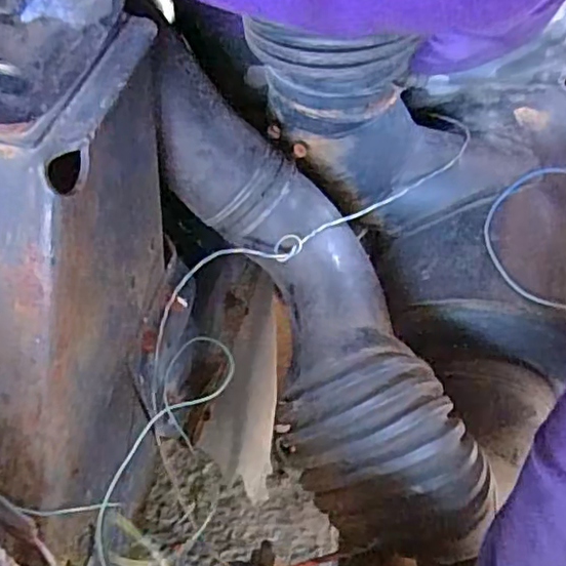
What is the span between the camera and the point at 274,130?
48.9 centimetres

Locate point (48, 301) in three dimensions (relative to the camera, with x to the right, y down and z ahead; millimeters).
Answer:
(-116, 9, 312)

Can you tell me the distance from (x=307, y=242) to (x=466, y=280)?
128mm

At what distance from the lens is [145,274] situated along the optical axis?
41.7 cm

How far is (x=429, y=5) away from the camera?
0.983 ft

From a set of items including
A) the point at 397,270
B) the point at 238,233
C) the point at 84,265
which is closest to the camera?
the point at 84,265

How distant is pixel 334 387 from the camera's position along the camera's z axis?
0.423 m

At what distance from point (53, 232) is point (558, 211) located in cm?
40.9

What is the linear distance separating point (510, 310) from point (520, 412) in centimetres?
8.0

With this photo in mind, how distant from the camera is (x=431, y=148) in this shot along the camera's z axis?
0.533 metres

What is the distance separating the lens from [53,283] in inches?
12.25

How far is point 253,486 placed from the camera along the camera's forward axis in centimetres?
74.0

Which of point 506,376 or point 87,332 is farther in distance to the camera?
point 506,376

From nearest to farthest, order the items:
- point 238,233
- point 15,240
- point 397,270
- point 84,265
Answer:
point 15,240 → point 84,265 → point 238,233 → point 397,270

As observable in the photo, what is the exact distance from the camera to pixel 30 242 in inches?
11.93

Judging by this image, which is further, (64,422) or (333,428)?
(333,428)

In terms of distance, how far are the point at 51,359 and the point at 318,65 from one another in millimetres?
258

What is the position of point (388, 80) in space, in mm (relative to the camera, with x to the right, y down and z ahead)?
(77, -148, 460)

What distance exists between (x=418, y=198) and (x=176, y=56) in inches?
9.56

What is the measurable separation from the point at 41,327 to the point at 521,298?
0.335 meters

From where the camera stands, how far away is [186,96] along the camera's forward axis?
1.376ft

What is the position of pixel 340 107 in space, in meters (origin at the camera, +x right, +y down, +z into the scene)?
(0.043, -0.130, 0.466)

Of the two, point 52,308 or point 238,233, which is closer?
point 52,308
